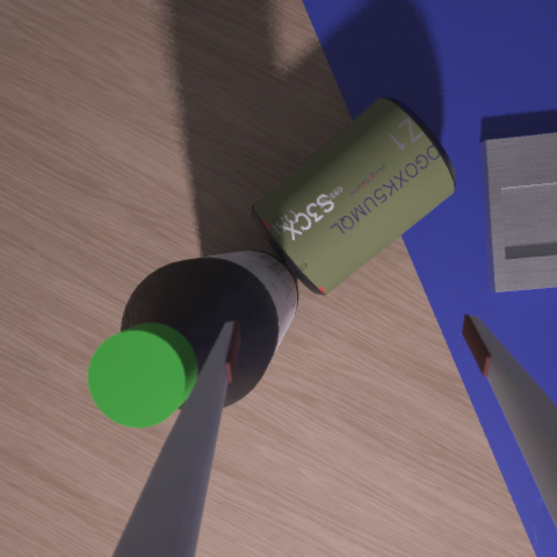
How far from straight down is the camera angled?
8 degrees
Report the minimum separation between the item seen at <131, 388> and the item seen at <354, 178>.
0.8 cm
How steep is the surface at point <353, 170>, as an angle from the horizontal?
17 degrees
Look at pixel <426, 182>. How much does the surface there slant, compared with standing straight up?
56 degrees
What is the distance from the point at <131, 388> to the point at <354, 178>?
17.0 cm
